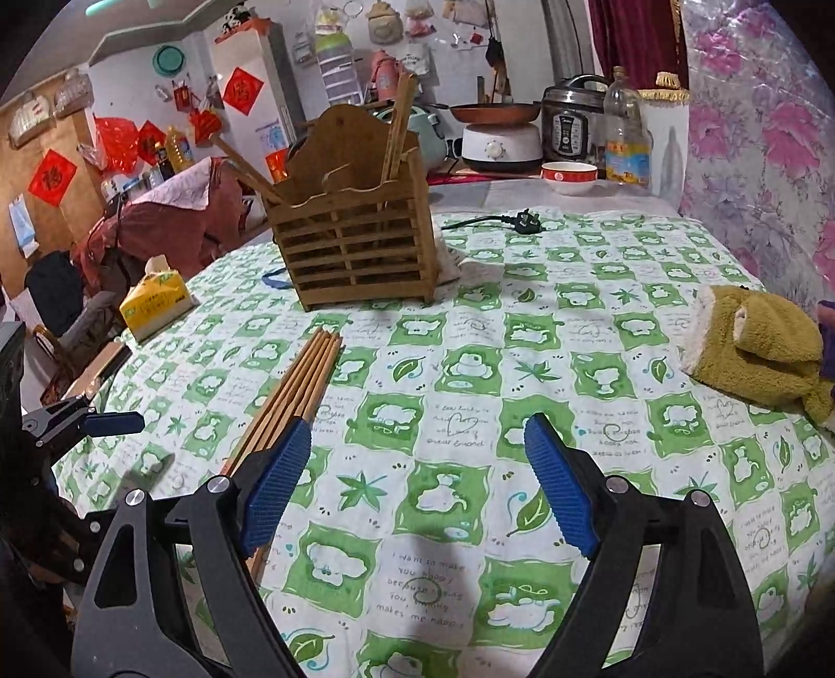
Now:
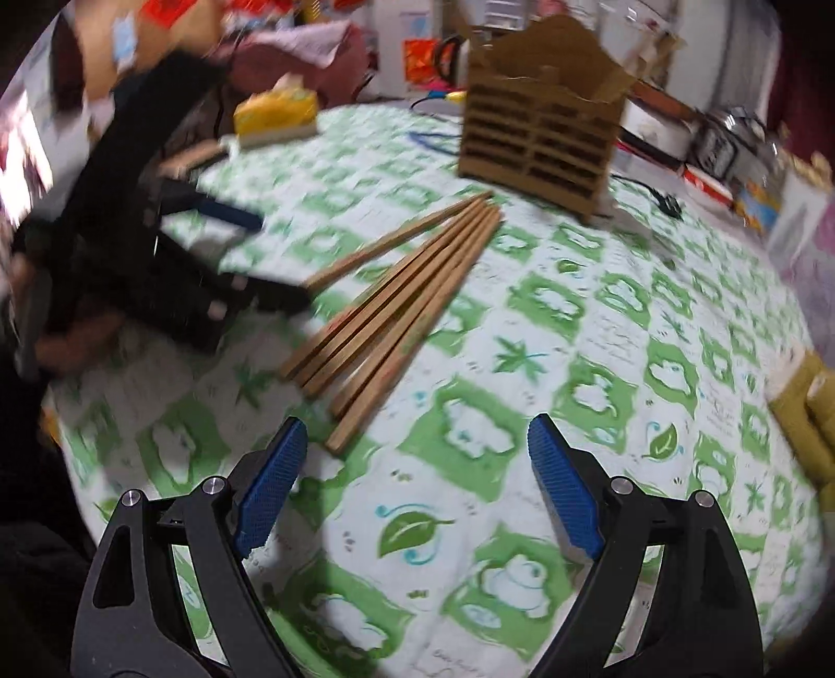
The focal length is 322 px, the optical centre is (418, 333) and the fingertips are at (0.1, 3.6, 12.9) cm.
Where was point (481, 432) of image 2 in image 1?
[338, 564]
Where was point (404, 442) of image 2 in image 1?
[286, 584]
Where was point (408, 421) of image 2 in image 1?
[285, 568]
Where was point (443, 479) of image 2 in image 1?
[317, 607]
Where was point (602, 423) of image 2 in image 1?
[452, 521]
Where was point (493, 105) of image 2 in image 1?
[301, 236]
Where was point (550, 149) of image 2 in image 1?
[365, 252]
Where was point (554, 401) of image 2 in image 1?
[397, 519]
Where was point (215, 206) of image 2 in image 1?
[103, 421]
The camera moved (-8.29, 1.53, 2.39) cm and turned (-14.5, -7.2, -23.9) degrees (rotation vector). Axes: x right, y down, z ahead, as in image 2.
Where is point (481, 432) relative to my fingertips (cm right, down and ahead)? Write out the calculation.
Same point in image 1: (338, 564)
Lens distortion: too large to triangulate
Estimated depth ≈ 12.7 cm
Right of the camera ≈ 2.6 cm
Down from the camera ≈ 4.1 cm
Offset = (right, down, depth) − fingertips = (2.6, 4.1, 12.7) − (0.1, 3.6, 12.9) = (2.5, 0.5, -0.2) cm
Between the fingers? maybe
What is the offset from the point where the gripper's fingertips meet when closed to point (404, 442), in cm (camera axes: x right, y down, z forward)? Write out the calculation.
Same point in image 1: (286, 584)
Lens distortion: too large to triangulate
Estimated depth ≈ 12.3 cm
Right of the camera = (x − centre x) × depth / focal length = (404 − 418) × 12.3 / 322 = -0.5 cm
Down from the camera = (y − centre y) × depth / focal length = (442 − 333) × 12.3 / 322 = 4.2 cm
Offset = (right, down, depth) − fingertips = (-0.5, 4.2, 12.3) − (0.1, 3.6, 12.9) = (-0.6, 0.6, -0.6) cm
Between the fingers? yes
